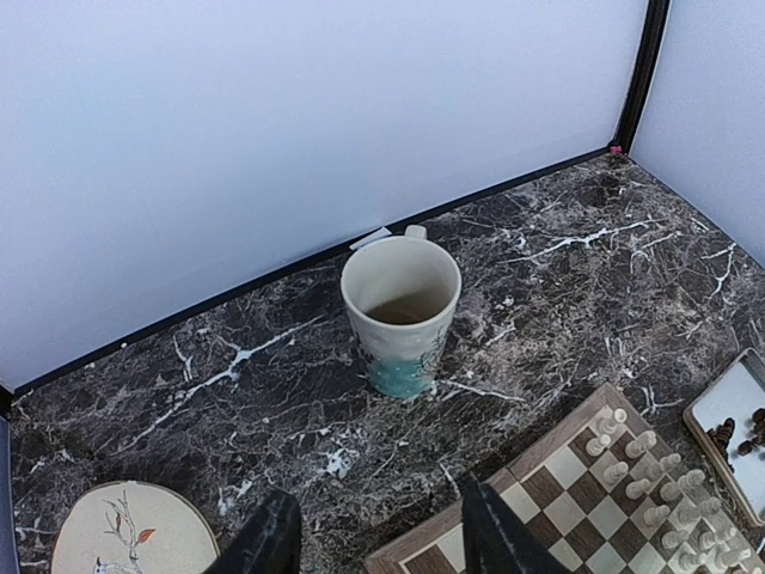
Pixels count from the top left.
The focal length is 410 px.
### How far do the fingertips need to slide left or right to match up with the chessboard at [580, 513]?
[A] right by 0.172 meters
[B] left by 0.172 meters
[A]

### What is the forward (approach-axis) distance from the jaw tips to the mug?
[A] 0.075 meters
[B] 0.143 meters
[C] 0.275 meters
[C]

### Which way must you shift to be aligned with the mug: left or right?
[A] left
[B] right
[B]

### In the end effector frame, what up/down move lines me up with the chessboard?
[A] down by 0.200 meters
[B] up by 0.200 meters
[A]

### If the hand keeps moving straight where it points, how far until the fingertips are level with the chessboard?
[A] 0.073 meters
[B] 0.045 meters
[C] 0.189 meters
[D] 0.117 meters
[D]

